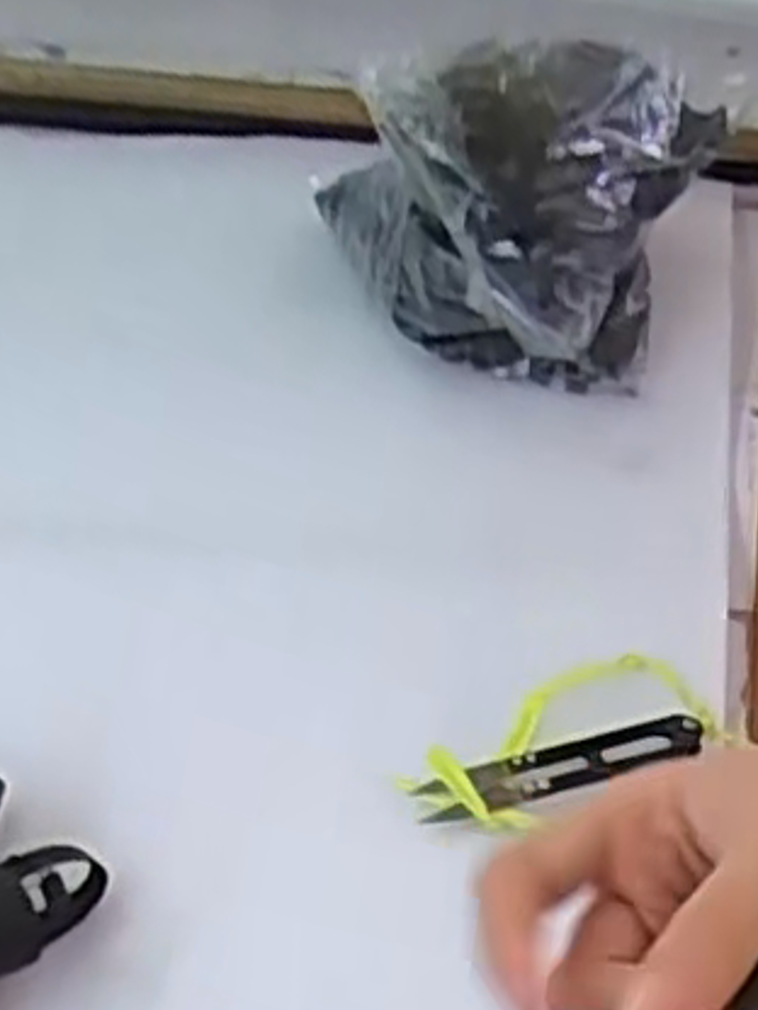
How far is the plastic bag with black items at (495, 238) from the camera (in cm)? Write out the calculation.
Endpoints: (316, 186), (651, 312)
Real size ≈ 16.0 cm
Size in pixels = √((651 - 316)² + (312 - 186)²) = 358 px
Focal length ≈ 1570 px
Depth = focal length × real size / size in pixels = 1570 × 16.0 / 358 = 70.2 cm
